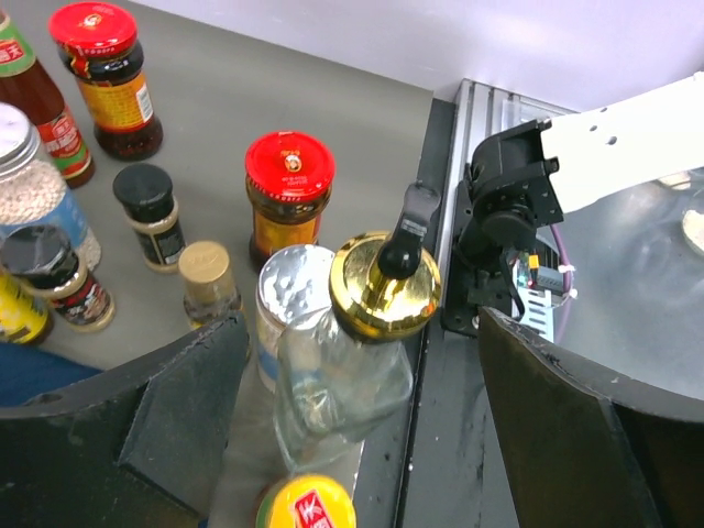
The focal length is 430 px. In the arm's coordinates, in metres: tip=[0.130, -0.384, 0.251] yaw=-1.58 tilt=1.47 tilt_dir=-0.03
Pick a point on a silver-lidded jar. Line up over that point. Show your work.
Silver-lidded jar: at (292, 286)
Where the gripper would land: (360, 320)
Error right in the image ≈ -0.028 m
Error up in the image ≈ 0.060 m
Image right, in the arm's axes = (cos(yaw), sin(yaw)) = (cos(-1.58), sin(-1.58)) = (-0.009, -1.000)
Image up, in the arm's axes = (-sin(yaw), cos(yaw)) = (1.000, -0.009)
Move = error right × image right + error up × image up = -0.028 × (-0.009, -1.000) + 0.060 × (1.000, -0.009) = (0.060, 0.027) m
Goal = tip + move = (0.130, -0.384) + (0.060, 0.027) = (0.190, -0.357) m
Length of the move = √(0.060² + 0.027²) = 0.066 m
Lined up before moving (within 0.02 m)? 0.066 ≥ 0.02, so no
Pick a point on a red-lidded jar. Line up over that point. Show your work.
Red-lidded jar: at (289, 165)
Where the gripper would land: (360, 320)
Error right in the image ≈ -0.039 m
Error up in the image ≈ 0.167 m
Image right, in the arm's axes = (cos(yaw), sin(yaw)) = (cos(-1.58), sin(-1.58)) = (-0.009, -1.000)
Image up, in the arm's axes = (-sin(yaw), cos(yaw)) = (1.000, -0.009)
Move = error right × image right + error up × image up = -0.039 × (-0.009, -1.000) + 0.167 × (1.000, -0.009) = (0.167, 0.037) m
Goal = tip + move = (0.130, -0.384) + (0.167, 0.037) = (0.297, -0.347) m
Length of the move = √(0.167² + 0.037²) = 0.171 m
Lined up before moving (within 0.02 m)? 0.171 ≥ 0.02, so no
